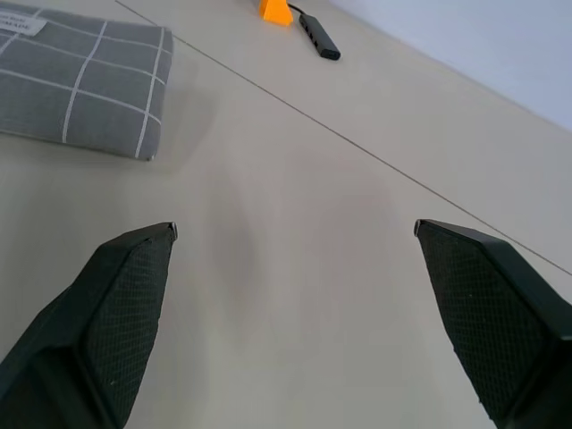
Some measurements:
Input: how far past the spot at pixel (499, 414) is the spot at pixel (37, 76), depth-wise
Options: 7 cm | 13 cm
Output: 13 cm
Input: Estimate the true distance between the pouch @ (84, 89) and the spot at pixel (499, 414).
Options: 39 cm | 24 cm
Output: 24 cm
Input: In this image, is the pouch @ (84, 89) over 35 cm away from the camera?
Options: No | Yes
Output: No
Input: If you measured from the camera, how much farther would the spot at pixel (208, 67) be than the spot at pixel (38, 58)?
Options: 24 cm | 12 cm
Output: 12 cm
